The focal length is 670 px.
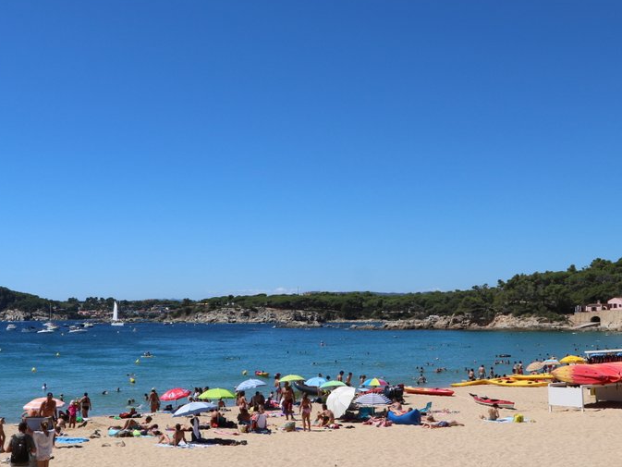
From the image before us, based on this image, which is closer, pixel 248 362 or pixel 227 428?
pixel 227 428

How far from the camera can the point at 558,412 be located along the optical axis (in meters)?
23.7

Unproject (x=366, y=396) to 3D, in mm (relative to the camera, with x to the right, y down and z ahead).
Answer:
(1901, 5735, 23418)

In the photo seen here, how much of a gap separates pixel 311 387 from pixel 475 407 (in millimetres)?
6816

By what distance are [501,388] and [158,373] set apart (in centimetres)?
2360

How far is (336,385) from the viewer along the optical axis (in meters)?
27.9

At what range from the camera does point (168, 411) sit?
87.7 feet

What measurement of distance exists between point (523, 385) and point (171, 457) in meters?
22.7

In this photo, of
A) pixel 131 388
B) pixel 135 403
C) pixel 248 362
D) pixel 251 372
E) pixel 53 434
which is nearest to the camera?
pixel 53 434

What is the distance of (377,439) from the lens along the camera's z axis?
1856cm

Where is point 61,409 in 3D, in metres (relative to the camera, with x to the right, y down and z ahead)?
(-8.88, 6.29, 23.01)

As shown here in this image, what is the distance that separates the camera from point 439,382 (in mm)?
38964

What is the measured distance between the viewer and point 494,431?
19.8 metres

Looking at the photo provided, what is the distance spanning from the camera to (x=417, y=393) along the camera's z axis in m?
31.3

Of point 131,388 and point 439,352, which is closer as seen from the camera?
point 131,388

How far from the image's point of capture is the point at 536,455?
15.8 m

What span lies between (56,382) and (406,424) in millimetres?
26236

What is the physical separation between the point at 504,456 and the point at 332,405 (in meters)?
7.49

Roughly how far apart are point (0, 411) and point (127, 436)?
12.3 m

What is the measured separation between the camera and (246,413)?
69.5ft

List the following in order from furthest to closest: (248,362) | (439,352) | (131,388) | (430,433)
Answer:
1. (439,352)
2. (248,362)
3. (131,388)
4. (430,433)

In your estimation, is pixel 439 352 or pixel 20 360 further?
pixel 439 352

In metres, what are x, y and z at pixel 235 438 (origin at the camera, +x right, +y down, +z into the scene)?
(-2.20, 5.95, 19.00)
